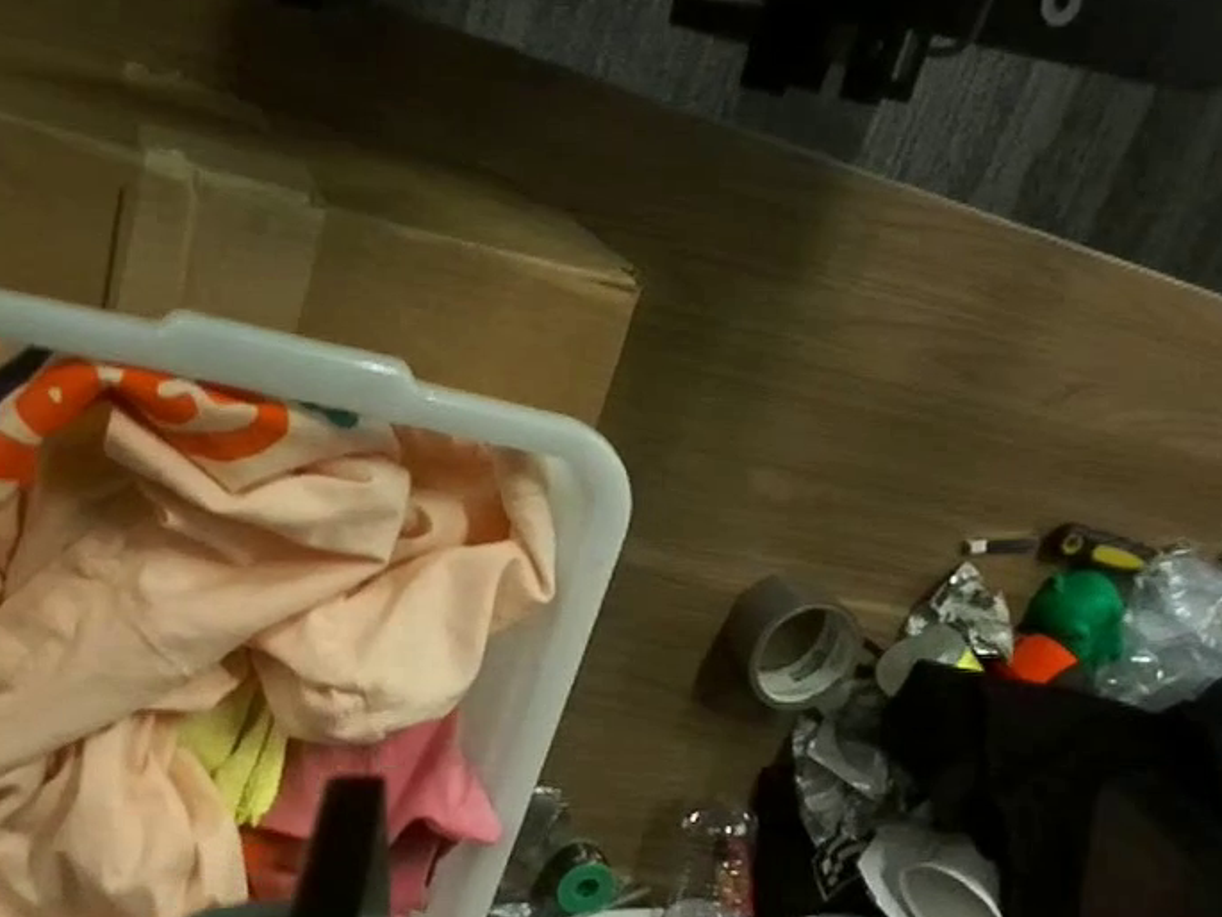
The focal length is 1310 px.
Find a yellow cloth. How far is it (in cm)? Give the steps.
Location: (232, 737)
Edges: (214, 705), (273, 800)
Apparent span = sqrt((273 - 214)^2 + (800 - 705)^2) = 112 px
True span ≈ 4.4 cm
Distance from the camera = focal length * true span / apparent span = 1310 * 4.4 / 112 = 51.5 cm
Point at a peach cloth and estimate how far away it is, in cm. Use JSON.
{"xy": [161, 536], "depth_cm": 46.9}
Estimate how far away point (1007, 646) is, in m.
1.006
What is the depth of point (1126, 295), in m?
0.901
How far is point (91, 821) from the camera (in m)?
0.477
